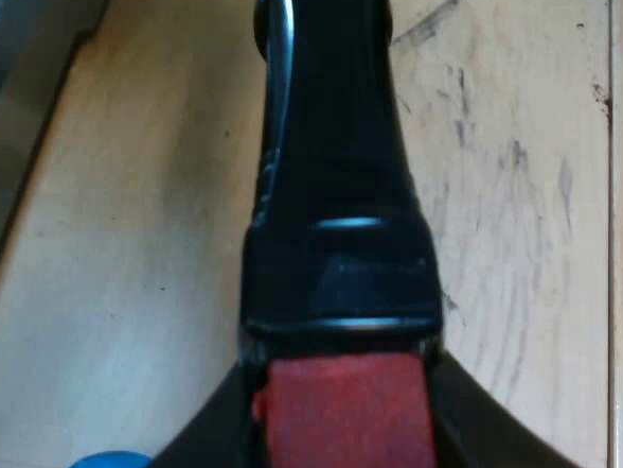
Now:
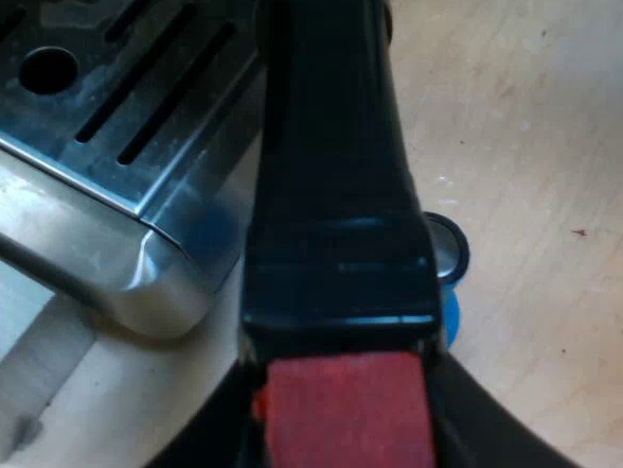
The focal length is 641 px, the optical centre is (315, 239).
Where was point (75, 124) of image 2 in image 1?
out of view
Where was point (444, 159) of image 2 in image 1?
[143, 316]
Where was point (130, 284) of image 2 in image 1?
out of view
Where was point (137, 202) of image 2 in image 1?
out of view
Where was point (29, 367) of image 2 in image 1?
out of view
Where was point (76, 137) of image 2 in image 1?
out of view
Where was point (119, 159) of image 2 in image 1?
out of view
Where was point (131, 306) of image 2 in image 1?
out of view
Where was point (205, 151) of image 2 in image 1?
out of view
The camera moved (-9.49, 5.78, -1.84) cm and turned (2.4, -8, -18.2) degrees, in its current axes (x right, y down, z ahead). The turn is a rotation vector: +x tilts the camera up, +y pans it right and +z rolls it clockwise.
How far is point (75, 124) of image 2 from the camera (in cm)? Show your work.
Same point in image 1: out of view, so can't triangulate
Depth ≈ 20.5 cm
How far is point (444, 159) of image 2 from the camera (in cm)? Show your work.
Same point in image 1: (143, 316)
Lens distortion: small
With the camera's turn undone = (143, 316) rotated by (-2.4, 8, 18.2) degrees = (215, 298)
Shift in x = 215 - 444 = -229 px
Pixels from centre = 215 - 315 = -100 px
Depth = (focal length · move right - pixels from centre · move ahead) / shift = (641 · (-9.49) - (-100) · (-1.84)) / (-229) = (-6083.09 - 184) / (-229) = -6267.09 / (-229) = 27.4 cm
